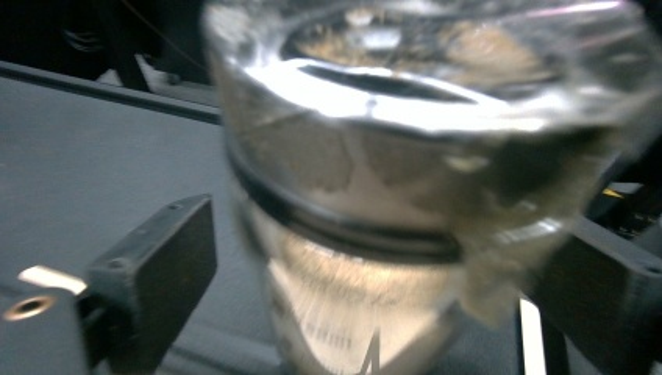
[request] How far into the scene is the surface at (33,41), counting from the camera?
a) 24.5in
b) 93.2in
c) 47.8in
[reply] c)
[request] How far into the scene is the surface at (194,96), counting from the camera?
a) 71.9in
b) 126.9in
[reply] a)
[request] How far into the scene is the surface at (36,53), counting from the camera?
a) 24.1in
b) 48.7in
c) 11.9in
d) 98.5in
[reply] b)
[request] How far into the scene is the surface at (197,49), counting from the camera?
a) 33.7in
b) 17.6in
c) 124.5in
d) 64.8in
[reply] d)
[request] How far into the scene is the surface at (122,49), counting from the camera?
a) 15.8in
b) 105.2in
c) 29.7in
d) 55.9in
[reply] d)
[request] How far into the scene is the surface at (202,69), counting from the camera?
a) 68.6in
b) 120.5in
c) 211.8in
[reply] a)
